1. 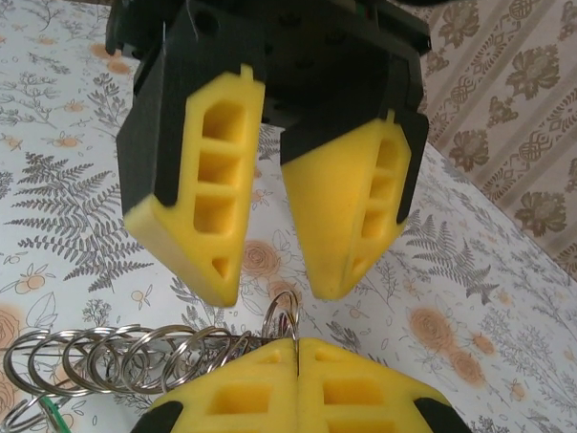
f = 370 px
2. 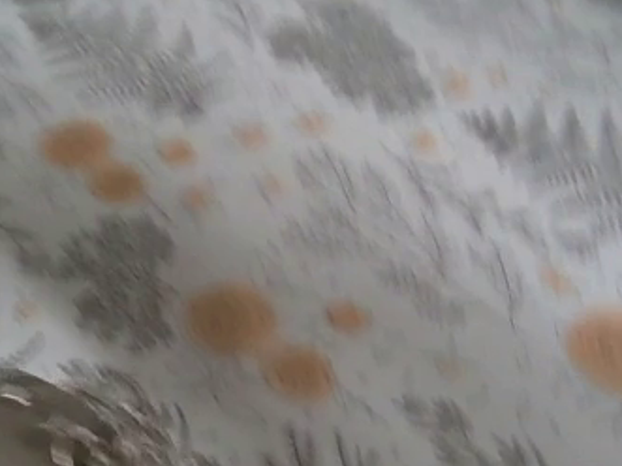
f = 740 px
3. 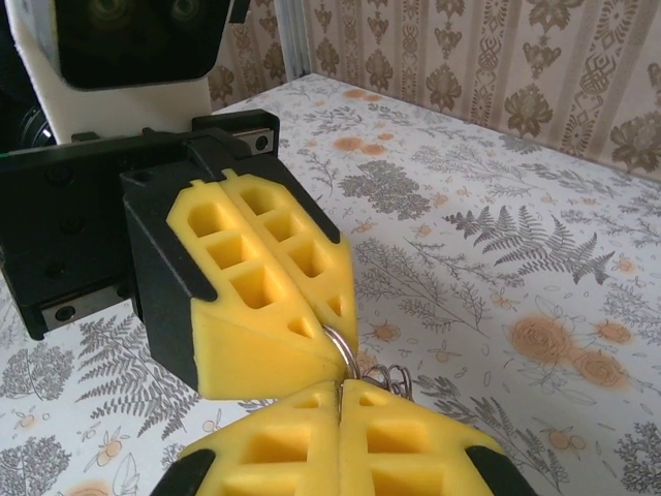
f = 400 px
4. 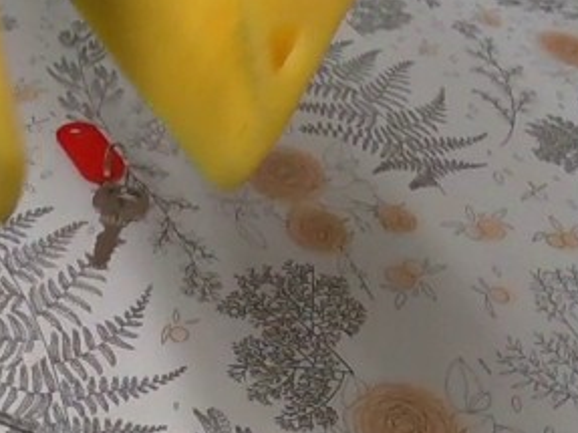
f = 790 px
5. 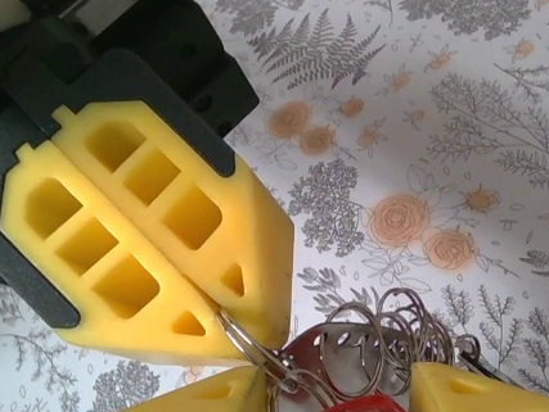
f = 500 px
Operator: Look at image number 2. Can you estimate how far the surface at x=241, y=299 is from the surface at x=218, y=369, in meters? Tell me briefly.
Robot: Roughly 0.040 m.
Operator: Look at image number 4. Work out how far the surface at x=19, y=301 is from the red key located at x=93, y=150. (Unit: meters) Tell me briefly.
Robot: Close to 0.099 m.
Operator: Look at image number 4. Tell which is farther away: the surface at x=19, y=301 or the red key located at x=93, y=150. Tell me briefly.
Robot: The red key located at x=93, y=150, I'd say.
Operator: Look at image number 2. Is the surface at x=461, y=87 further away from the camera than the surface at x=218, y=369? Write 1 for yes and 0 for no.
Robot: 1
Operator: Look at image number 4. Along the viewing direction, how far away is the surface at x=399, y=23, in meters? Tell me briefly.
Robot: About 0.525 m.
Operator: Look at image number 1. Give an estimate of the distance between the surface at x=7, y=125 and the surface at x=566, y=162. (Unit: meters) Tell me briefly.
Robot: About 0.651 m.
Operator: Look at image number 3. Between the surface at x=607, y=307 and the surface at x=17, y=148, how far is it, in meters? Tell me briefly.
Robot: roughly 0.398 m
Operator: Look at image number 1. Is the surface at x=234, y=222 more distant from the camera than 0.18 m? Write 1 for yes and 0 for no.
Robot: 0
